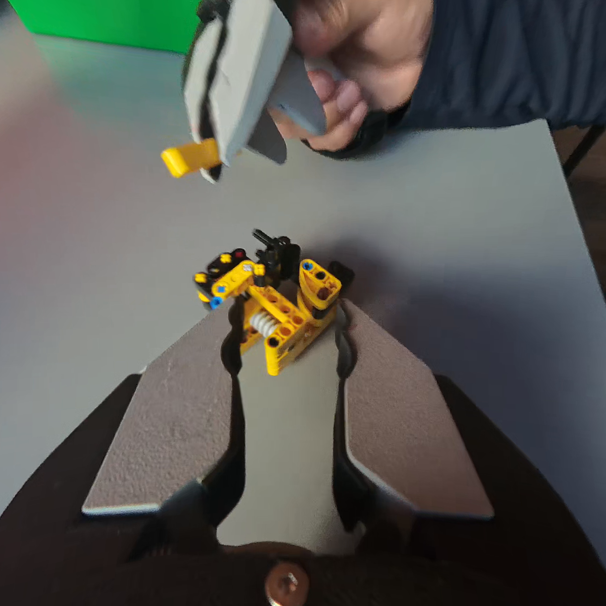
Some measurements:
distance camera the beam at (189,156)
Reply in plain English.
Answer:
0.139 m or so.
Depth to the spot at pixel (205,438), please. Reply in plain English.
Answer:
Close to 0.073 m.
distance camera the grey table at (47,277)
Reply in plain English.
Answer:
Around 0.220 m.
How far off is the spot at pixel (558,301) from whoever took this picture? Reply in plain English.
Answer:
Approximately 0.220 m.
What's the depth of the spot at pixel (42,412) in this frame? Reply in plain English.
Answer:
0.175 m, roughly.
